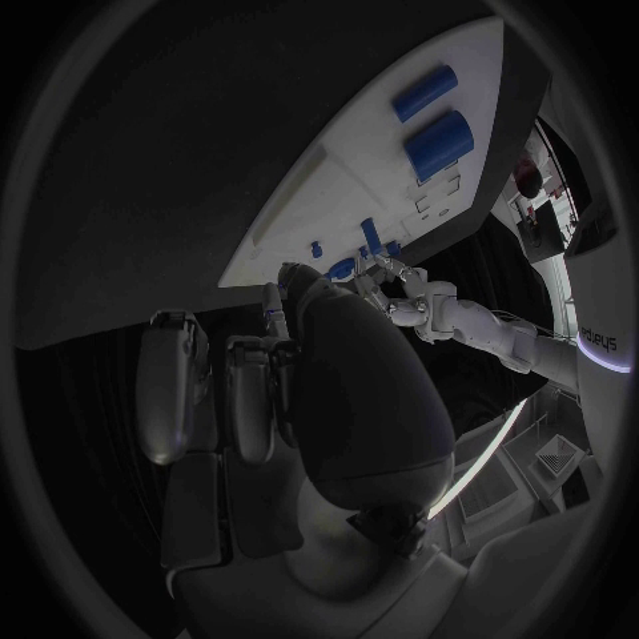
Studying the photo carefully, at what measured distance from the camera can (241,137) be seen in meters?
0.090

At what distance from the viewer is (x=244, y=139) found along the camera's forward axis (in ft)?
0.301

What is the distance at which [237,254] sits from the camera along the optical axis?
19.5 cm

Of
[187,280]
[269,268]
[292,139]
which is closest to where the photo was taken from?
[292,139]

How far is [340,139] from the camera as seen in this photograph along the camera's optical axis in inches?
4.27

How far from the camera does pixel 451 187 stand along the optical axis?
16.9 centimetres

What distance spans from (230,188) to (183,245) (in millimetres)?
75

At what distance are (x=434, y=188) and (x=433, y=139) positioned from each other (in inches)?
3.37

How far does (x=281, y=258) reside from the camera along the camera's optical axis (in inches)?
9.70

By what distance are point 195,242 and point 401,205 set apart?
0.887 ft

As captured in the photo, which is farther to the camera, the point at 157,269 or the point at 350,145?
the point at 157,269

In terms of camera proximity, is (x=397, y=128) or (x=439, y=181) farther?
(x=439, y=181)

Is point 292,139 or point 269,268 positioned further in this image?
point 269,268

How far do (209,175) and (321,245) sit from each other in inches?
6.06

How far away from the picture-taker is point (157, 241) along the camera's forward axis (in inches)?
4.91

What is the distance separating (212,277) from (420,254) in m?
0.642

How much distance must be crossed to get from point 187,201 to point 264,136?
74 millimetres

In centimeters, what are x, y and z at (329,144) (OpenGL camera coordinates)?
(1.1, 10.5, -11.1)

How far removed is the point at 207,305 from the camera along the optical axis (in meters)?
0.291

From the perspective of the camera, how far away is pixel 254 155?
0.348 ft

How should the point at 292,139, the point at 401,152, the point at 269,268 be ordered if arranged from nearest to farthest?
the point at 292,139, the point at 401,152, the point at 269,268

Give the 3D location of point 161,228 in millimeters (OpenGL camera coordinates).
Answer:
(-135, 64, -116)

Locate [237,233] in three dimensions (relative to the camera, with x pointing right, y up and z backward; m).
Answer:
(-0.083, 0.073, -0.174)
